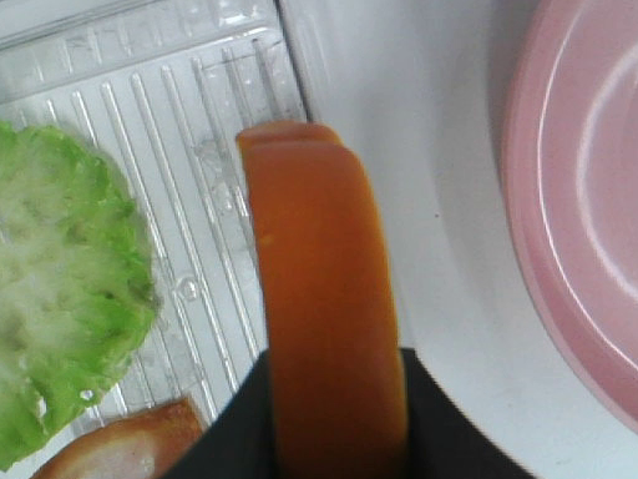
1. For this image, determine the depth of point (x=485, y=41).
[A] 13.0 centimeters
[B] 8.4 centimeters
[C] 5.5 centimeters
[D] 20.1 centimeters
D
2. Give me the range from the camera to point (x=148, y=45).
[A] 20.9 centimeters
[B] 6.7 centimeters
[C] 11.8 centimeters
A
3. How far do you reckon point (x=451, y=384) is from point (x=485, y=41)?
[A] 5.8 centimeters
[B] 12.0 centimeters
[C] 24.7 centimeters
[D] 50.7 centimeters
B
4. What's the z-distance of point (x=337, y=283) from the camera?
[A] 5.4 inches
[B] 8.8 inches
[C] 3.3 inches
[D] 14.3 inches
C
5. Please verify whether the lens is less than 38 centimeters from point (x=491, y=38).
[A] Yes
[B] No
A
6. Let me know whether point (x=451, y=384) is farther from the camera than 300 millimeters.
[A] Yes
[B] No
B
